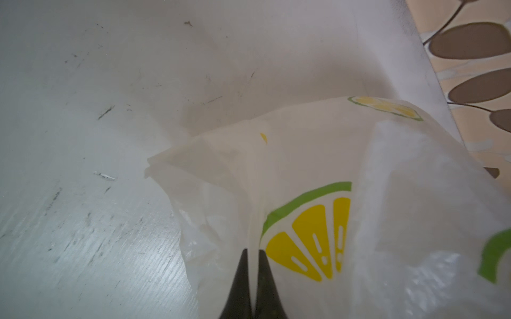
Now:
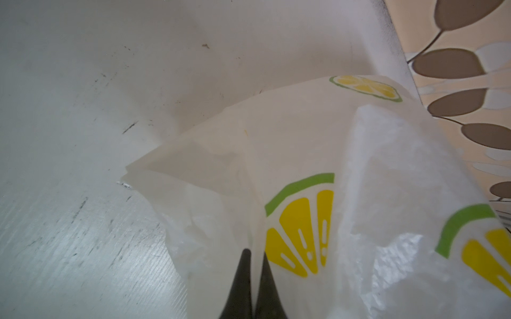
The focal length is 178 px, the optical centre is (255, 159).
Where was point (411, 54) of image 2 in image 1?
[428, 34]
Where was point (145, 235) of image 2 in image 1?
[127, 230]
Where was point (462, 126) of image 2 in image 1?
[491, 113]
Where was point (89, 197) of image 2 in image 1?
[63, 188]
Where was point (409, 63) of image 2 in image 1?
[426, 44]
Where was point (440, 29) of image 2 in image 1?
[461, 2]
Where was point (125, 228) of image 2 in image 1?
[105, 222]
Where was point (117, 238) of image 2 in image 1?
[96, 233]
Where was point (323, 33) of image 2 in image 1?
[323, 10]
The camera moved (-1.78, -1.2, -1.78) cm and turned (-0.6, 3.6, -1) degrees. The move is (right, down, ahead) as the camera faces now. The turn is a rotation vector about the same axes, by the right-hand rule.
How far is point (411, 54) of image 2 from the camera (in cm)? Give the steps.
In image 1: (428, 34)
Lens distortion: small, but non-square pixels can throw off triangulation
Estimated depth: about 34.4 cm
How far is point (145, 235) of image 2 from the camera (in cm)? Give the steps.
In image 1: (127, 230)
Lens distortion: small
With the camera's turn undone = (127, 230) rotated by (0.6, -3.6, 1) degrees = (109, 229)
Parallax in x = 109 - 145 = -36 px
Pixels from centre = 109 - 255 = -146 px
Depth = (focal length * move right - pixels from centre * move ahead) / parallax = (178 * (-1.78) - (-146) * (-1.78)) / (-36) = (-316.84 - 259.88) / (-36) = -576.72 / (-36) = 16.0 cm
